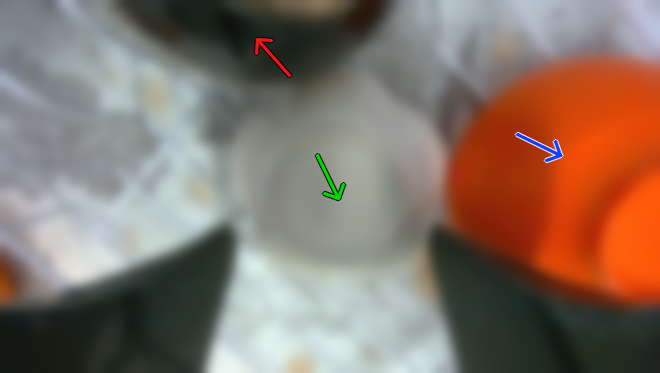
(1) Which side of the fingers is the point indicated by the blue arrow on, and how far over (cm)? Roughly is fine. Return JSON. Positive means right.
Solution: {"right_cm": 8}
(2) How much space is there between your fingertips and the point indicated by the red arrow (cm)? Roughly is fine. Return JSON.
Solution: {"value_cm": 9}
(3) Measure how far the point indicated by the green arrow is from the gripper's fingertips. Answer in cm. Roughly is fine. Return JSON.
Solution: {"value_cm": 3}
